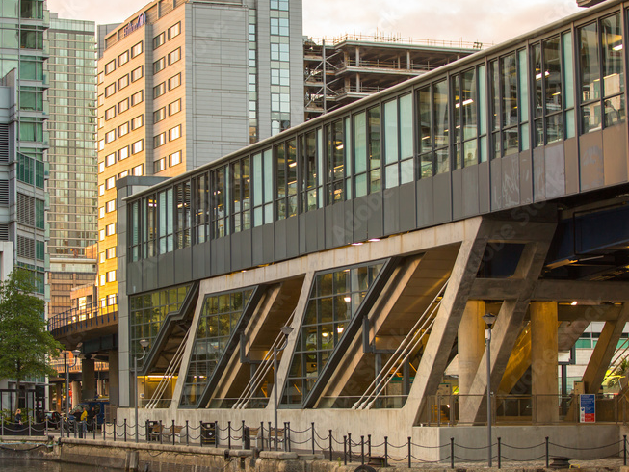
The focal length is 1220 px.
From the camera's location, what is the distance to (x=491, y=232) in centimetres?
3626

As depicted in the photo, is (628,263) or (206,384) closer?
(628,263)

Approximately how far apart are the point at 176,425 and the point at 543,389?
2197 cm

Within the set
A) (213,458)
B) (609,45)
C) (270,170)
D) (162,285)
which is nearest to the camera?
(609,45)

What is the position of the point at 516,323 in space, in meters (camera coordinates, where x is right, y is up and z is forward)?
(6.23, -2.69, 37.80)

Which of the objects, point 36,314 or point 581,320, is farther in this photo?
point 36,314

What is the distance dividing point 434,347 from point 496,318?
2.47 metres

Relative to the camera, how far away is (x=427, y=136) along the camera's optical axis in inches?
1547

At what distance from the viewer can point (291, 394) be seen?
46.2 meters

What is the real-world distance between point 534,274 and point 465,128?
16.0 feet

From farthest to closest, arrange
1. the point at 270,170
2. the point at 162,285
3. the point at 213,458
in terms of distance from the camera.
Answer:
the point at 162,285, the point at 270,170, the point at 213,458

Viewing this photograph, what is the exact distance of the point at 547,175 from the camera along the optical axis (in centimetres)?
3380

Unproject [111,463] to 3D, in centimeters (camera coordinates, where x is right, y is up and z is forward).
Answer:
(-788, -884, 4718)

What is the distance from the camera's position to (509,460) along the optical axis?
3506 cm

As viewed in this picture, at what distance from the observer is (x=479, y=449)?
35502mm

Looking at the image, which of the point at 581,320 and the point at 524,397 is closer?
the point at 524,397

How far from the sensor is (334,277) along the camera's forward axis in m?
44.2

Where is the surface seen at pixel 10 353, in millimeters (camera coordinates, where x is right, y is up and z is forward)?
(-16596, -6384, 66092)

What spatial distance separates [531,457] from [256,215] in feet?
60.6

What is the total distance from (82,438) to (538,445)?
23.6 metres

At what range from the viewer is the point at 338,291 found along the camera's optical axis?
4380 cm

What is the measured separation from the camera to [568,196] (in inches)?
1305

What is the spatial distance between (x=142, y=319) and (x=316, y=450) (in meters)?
23.2
